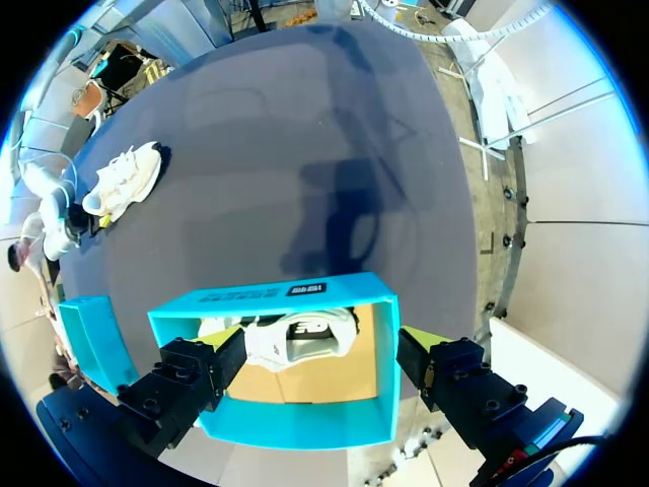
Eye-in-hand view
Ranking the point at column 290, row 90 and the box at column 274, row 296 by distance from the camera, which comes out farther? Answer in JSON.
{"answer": "point at column 290, row 90"}

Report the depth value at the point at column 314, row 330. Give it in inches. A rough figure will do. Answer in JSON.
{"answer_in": 13}

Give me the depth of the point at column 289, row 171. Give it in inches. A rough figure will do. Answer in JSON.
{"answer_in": 14}

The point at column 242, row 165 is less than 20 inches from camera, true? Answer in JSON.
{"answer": true}

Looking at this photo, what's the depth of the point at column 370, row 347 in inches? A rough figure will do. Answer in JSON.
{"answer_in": 15}

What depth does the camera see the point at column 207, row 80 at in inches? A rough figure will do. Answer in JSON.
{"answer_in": 14}

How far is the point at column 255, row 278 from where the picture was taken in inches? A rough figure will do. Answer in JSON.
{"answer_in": 15}

